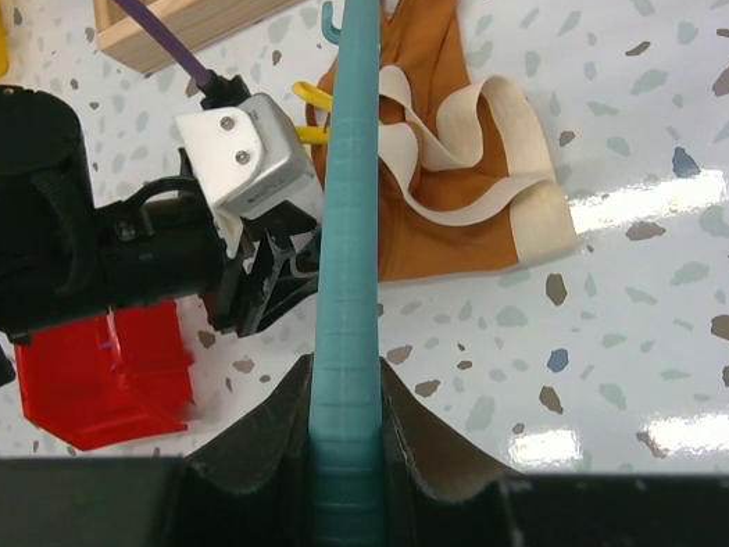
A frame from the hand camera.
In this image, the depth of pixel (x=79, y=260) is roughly 10 in.
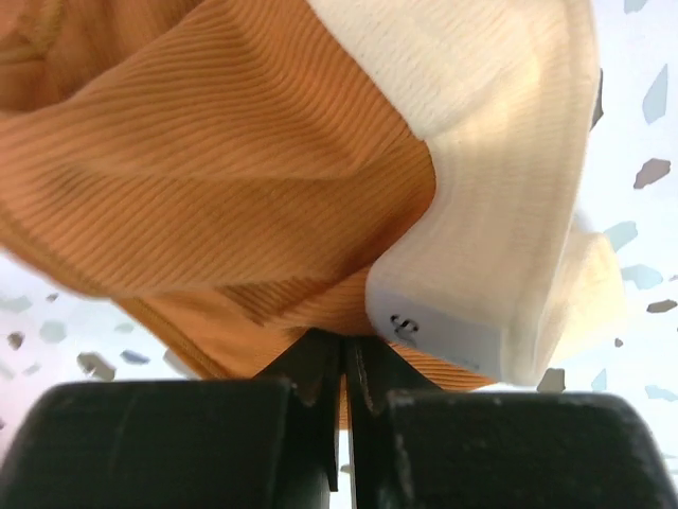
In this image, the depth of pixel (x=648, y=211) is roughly 5 in.
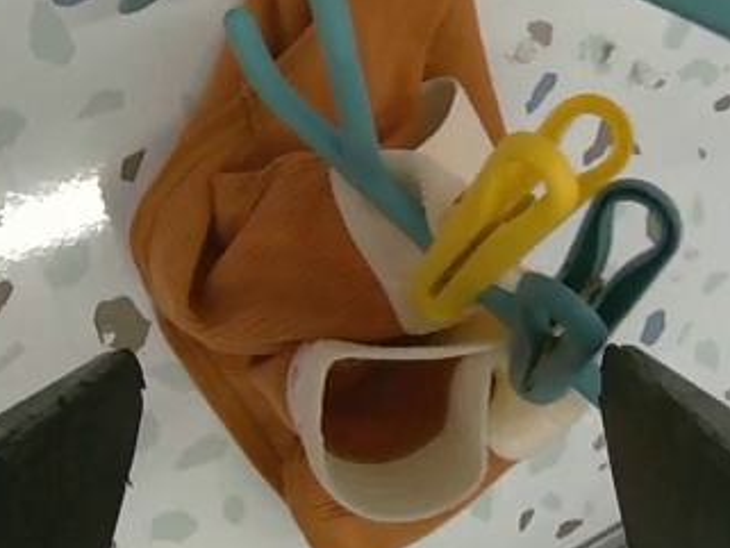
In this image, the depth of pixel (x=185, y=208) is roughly 9 in.
